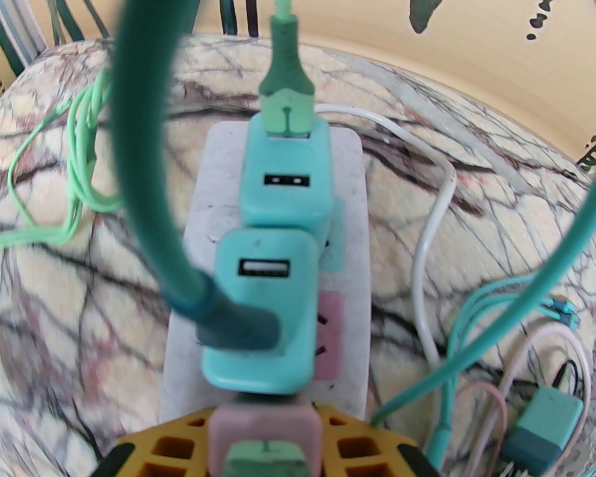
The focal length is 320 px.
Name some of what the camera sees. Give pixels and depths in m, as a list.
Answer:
- pink plug (265, 433): 0.056 m

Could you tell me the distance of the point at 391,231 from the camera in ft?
0.523

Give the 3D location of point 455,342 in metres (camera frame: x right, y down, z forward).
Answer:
(0.097, 0.052, 0.133)

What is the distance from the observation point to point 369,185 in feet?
0.561

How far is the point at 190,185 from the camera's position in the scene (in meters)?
0.173

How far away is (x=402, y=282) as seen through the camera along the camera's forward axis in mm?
148

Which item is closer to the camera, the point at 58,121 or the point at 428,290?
the point at 428,290

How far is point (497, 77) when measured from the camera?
7.70 inches

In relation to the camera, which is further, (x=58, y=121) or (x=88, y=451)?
(x=58, y=121)

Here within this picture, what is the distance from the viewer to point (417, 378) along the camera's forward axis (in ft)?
0.421

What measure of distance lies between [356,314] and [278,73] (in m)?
0.080

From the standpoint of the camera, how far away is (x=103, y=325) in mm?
142

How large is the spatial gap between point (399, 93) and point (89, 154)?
0.706 feet

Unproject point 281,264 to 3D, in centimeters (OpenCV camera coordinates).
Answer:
(0.3, 0.5, 7.2)

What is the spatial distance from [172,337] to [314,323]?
2.42 inches

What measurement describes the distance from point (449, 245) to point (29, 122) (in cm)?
35.6

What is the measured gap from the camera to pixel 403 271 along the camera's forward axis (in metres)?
0.150

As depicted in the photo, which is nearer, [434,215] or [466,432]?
[466,432]
